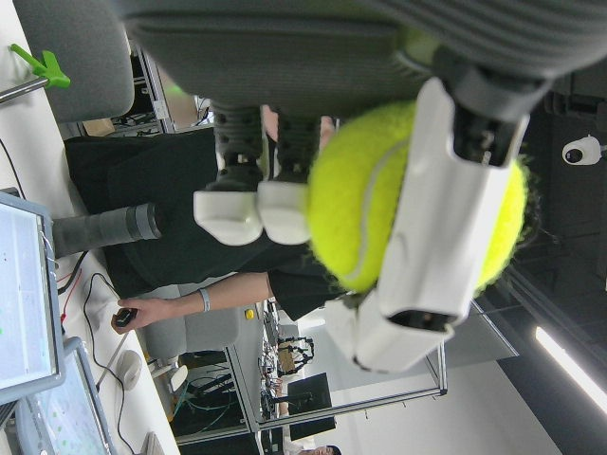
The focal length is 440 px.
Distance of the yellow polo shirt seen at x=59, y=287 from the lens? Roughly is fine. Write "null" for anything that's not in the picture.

null

At which pixel can you see a ball, and how far away, in inches? Write "null" for anything that's not in the picture.

x=356, y=204, 3 inches

